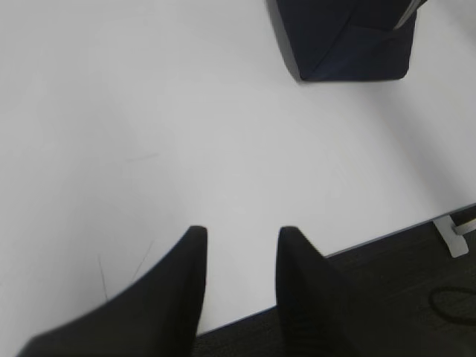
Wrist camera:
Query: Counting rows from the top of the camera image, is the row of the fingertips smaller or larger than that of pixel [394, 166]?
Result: larger
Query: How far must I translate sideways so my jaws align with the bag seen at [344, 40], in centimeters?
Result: right: 11 cm
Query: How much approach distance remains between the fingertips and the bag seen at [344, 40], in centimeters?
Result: 33 cm
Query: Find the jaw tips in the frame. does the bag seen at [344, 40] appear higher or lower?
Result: higher
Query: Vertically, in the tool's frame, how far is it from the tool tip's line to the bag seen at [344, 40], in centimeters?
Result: up: 6 cm
